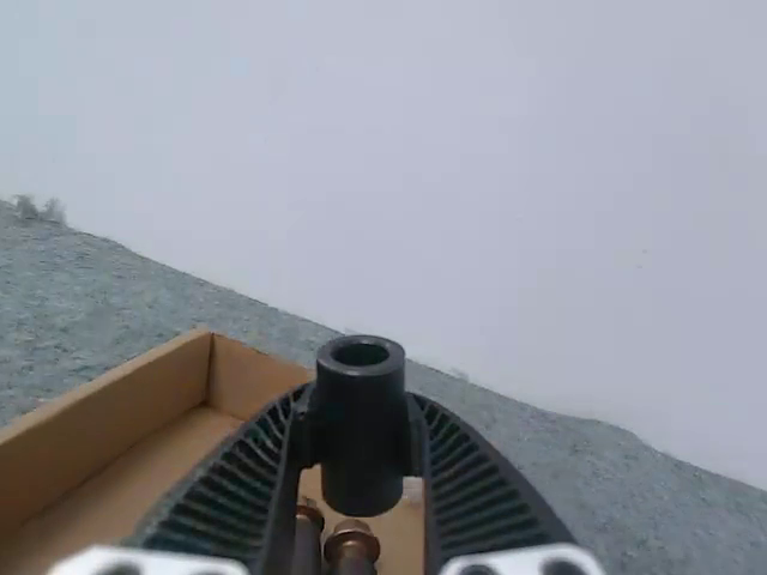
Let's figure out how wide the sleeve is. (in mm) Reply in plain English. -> Maybe 21mm.
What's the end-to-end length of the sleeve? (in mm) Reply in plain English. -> Approximately 39mm.
